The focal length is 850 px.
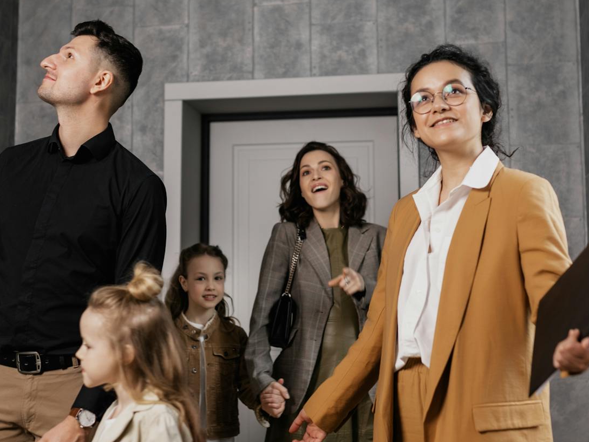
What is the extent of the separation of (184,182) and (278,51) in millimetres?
695

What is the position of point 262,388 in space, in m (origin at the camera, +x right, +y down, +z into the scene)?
(-0.10, 0.52, 2.67)

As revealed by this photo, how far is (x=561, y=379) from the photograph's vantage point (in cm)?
326

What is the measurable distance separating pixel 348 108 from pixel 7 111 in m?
1.51

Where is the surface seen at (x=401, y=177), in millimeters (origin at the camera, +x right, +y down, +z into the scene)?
(442, -180, 3500)

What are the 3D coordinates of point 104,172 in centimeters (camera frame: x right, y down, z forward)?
(-44, -11, 197)

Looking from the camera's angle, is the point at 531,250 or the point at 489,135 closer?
the point at 531,250

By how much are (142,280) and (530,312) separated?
0.76 meters

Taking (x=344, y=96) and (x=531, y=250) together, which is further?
(x=344, y=96)

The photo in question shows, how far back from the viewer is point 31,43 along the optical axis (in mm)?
3832

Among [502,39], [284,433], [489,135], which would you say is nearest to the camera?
[489,135]

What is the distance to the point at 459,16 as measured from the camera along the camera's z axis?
11.6ft

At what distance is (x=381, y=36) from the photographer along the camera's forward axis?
3.56 m

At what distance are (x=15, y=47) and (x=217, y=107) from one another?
0.95m

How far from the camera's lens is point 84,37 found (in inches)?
80.2

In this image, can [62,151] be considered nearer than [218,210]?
Yes

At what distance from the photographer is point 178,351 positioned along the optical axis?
178 cm

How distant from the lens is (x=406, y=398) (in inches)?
64.2

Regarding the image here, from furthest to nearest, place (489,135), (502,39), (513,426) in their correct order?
(502,39) > (489,135) > (513,426)

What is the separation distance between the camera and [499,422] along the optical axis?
146 centimetres

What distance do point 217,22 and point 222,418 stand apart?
5.82 ft

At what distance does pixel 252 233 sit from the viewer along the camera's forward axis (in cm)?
385

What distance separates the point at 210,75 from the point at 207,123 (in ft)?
1.06
